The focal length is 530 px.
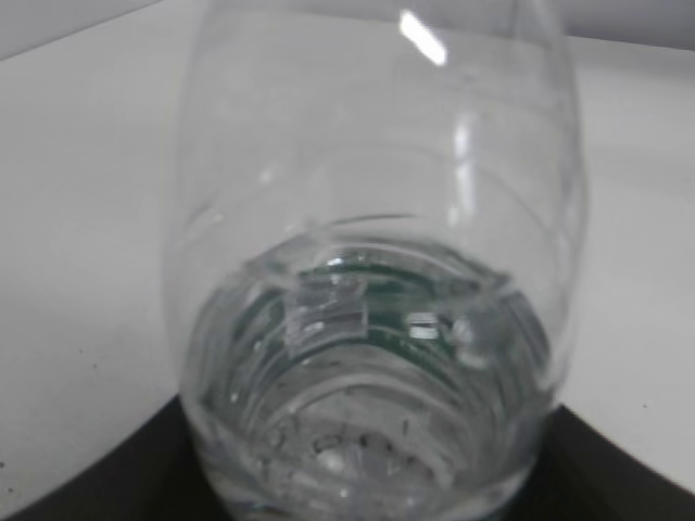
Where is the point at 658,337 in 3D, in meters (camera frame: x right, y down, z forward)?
(0.112, 0.034, 0.194)

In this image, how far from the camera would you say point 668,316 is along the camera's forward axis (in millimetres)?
203

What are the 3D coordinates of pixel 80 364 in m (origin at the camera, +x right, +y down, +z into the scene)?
(-0.085, 0.039, 0.171)

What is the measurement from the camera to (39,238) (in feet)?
0.737

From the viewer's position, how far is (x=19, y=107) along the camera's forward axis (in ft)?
1.081

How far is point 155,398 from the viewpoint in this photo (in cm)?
16.5

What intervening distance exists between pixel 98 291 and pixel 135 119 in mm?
161

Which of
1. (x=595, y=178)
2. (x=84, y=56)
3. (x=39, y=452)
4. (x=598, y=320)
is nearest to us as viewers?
(x=39, y=452)

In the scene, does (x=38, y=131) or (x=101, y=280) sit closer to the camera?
(x=101, y=280)

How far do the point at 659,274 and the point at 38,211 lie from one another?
269 millimetres

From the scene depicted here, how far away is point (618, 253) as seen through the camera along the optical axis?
0.764ft

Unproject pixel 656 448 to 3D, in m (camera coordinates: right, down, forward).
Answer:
(0.091, 0.061, 0.159)

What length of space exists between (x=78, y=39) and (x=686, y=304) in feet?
1.525

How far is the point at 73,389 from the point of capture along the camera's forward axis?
6.42 inches

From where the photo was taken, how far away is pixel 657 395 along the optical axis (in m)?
0.174

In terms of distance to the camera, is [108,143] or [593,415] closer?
[593,415]

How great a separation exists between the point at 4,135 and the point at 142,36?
0.197m

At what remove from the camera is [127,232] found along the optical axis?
0.233 metres

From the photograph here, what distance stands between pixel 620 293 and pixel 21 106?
34.6 cm

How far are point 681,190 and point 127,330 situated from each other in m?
0.270

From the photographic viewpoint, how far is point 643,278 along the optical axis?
0.220m

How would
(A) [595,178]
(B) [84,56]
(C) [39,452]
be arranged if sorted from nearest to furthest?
(C) [39,452]
(A) [595,178]
(B) [84,56]

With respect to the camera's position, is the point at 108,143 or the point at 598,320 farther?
the point at 108,143
